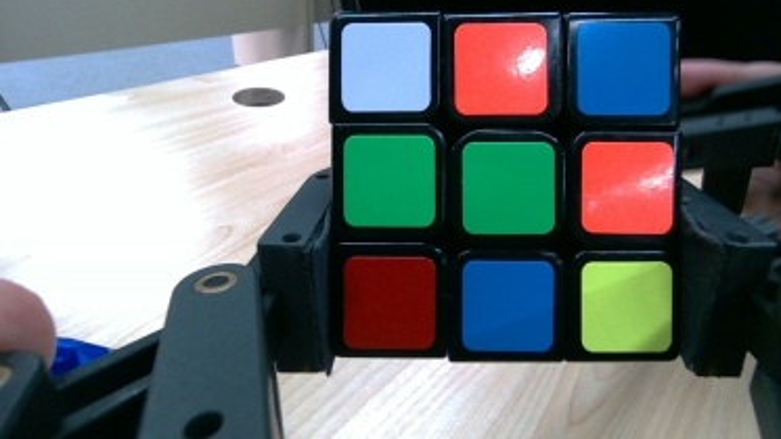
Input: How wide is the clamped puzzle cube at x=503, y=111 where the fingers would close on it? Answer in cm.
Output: 5.8 cm
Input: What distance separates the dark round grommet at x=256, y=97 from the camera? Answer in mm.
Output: 452 mm
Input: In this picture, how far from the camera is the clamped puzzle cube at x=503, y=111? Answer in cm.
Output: 7.5 cm
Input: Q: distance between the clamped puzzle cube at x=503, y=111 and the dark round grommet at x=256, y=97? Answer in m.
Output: 0.432 m
